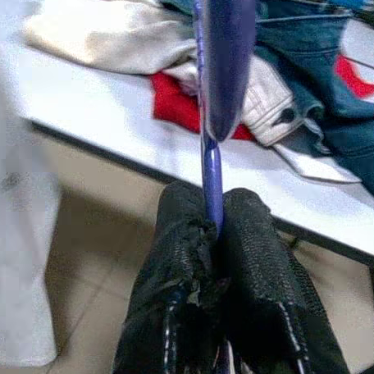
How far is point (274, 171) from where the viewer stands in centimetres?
37.4

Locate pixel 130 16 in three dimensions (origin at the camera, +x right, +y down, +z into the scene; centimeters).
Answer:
(-8.0, -24.0, 47.0)

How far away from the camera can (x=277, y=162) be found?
0.387m

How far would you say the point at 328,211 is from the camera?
0.351 metres

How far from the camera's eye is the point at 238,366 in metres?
0.062

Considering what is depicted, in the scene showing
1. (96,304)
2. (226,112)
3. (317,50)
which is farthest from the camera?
(96,304)

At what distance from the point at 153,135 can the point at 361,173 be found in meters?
0.242

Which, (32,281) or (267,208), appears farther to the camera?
(32,281)

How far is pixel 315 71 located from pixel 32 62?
0.348 m

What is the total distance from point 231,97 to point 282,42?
331mm

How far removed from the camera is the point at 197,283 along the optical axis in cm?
5.8

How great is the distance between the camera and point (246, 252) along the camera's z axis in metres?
0.065

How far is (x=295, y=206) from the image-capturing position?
34.4 centimetres

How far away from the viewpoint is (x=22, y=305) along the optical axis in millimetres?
503

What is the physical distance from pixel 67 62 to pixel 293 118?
30.7 cm

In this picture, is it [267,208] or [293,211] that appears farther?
[293,211]

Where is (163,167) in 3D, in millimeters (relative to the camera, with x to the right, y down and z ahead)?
(-23, -20, 338)

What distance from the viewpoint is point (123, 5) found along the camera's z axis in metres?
0.493

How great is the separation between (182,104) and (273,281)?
35.0cm

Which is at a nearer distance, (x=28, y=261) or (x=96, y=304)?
(x=28, y=261)

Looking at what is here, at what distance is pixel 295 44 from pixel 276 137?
9.8 centimetres

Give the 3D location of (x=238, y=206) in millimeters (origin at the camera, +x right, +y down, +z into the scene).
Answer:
(12, 5, 80)

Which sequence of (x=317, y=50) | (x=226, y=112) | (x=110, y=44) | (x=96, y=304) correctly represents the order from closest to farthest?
(x=226, y=112), (x=317, y=50), (x=110, y=44), (x=96, y=304)
